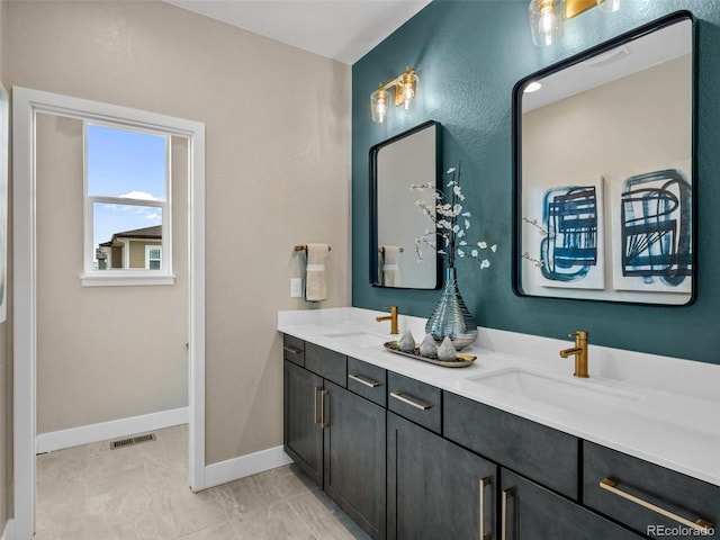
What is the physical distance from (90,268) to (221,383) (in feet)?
4.84

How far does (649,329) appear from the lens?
139 centimetres

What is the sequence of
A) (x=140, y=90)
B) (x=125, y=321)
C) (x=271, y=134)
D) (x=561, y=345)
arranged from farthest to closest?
(x=125, y=321) > (x=271, y=134) > (x=140, y=90) > (x=561, y=345)

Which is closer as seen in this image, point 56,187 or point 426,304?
point 426,304

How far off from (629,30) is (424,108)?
42.3 inches

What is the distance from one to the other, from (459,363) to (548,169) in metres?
0.88

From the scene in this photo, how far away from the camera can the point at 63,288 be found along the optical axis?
294cm

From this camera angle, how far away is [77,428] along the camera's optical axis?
2990 mm

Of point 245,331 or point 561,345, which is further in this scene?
point 245,331

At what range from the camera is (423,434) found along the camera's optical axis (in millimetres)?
1490

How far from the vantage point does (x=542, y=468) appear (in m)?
1.09

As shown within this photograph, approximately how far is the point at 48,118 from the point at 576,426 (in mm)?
3544

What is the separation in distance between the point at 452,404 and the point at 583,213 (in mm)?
885

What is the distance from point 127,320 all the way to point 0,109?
6.18 feet

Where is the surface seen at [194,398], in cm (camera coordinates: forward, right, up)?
(239, -97, -75)

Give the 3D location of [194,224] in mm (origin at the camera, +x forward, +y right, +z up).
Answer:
(2373, -965, 265)

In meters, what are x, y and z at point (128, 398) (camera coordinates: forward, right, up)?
(3.20, -1.81, -1.01)

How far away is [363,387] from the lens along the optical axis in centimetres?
183

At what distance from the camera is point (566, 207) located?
163 cm

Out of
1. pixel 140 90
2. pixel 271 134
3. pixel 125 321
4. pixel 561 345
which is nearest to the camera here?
pixel 561 345

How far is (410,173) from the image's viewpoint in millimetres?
2418

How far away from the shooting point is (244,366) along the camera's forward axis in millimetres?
2555
